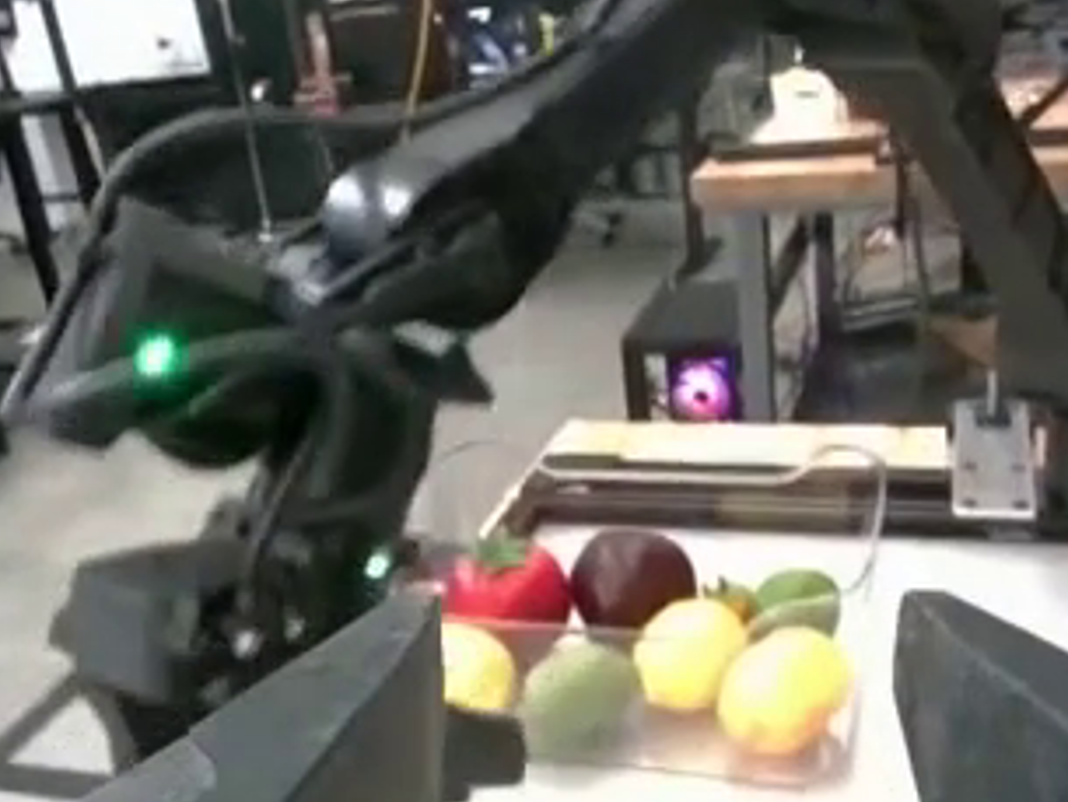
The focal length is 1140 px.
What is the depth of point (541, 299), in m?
4.279
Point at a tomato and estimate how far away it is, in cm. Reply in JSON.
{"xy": [502, 583], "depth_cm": 61.2}
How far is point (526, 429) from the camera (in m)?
3.106
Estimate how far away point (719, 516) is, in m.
0.778
